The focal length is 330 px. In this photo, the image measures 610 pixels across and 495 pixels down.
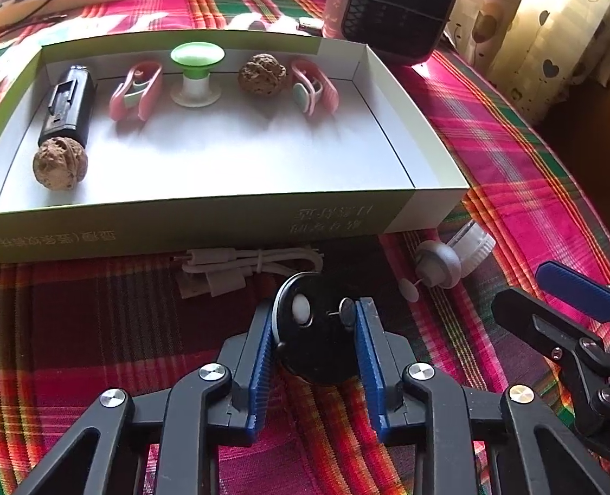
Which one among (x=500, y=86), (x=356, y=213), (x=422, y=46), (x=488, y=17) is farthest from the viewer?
(x=500, y=86)

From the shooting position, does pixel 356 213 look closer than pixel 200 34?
Yes

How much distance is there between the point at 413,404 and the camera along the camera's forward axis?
7.2cm

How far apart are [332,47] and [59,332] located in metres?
0.238

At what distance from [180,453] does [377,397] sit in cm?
4.7

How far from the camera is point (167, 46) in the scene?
6.90 inches

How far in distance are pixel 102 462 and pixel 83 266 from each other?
0.311 feet

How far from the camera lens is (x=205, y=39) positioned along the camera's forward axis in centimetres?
18.0

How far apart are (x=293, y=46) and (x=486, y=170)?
172 mm

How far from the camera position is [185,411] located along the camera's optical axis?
0.066m

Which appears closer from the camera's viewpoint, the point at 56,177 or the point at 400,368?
the point at 400,368

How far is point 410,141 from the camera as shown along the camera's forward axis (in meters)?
0.187

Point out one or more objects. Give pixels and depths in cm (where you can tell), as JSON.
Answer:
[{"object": "black lighter", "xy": [69, 107], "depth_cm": 13.3}, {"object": "open box", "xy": [185, 229], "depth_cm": 11.8}, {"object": "black round disc", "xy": [315, 332], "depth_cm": 10.5}, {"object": "green-topped spool", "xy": [196, 75], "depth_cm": 16.9}, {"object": "white cable", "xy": [239, 269]}]

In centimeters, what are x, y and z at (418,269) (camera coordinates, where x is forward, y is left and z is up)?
(14.8, -5.2, -1.1)

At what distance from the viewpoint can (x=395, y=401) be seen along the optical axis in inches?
2.87

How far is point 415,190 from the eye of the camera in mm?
136

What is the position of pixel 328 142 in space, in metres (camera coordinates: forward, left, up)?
(0.193, -0.014, 0.063)

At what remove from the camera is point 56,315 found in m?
0.105
